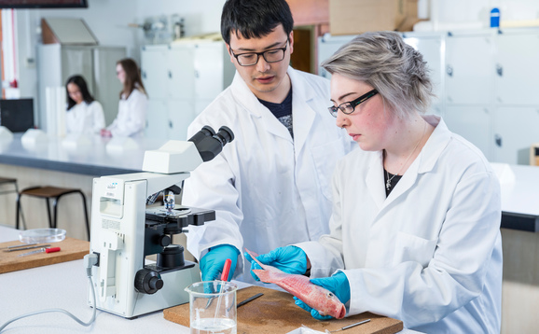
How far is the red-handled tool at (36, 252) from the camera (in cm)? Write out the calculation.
Opposite edges: (18, 255), (60, 249)
True span parallel to the image plane: about 14.2 cm
Span in the image = sqrt((60 - 18)^2 + (255 - 249)^2) = 42 px
Focal length: about 580 px
Depth = focal length * true span / span in the image = 580 * 14.2 / 42 = 196.1 cm
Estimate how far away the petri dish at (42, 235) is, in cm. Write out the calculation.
Opposite edges: (18, 237), (66, 234)
True span parallel to the image plane: about 16.8 cm
Span in the image = sqrt((66 - 18)^2 + (237 - 234)^2) = 48 px
Depth = focal length * true span / span in the image = 580 * 16.8 / 48 = 203.0 cm
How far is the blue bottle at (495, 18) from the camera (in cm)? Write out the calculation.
Opposite edges: (495, 7), (494, 27)
True span parallel to the image plane: about 18.6 cm
Span in the image = sqrt((495 - 494)^2 + (27 - 7)^2) = 20 px
Depth = focal length * true span / span in the image = 580 * 18.6 / 20 = 539.4 cm
